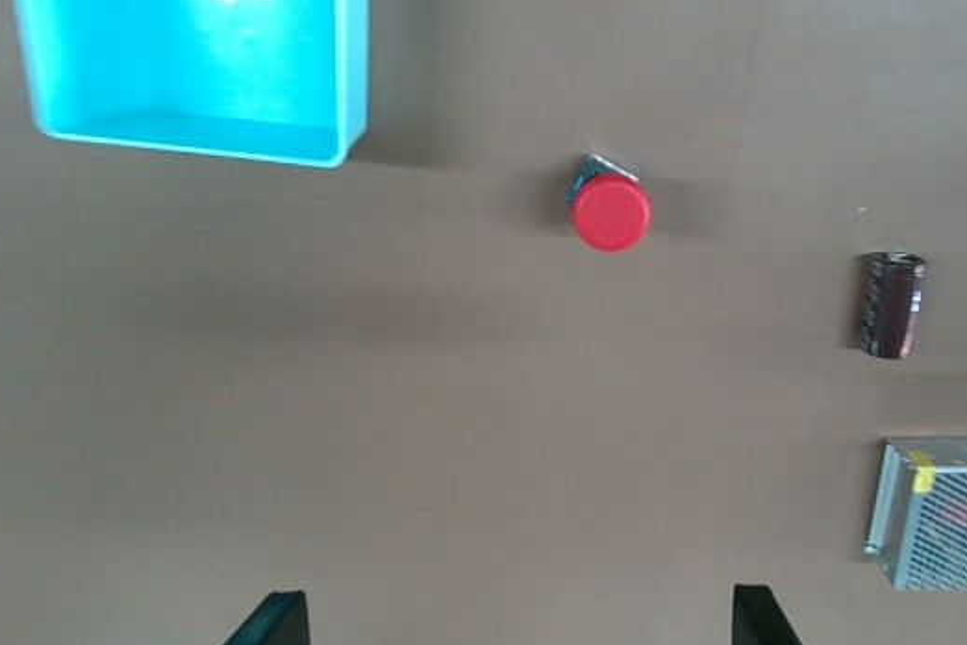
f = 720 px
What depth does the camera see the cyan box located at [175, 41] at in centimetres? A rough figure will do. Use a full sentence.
The distance from the camera to the cyan box located at [175, 41] is 40cm.

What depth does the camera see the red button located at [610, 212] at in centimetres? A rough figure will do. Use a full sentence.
The distance from the camera to the red button located at [610, 212] is 37cm.

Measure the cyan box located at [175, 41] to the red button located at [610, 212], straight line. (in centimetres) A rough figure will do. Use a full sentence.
The straight-line distance between the cyan box located at [175, 41] and the red button located at [610, 212] is 27cm.

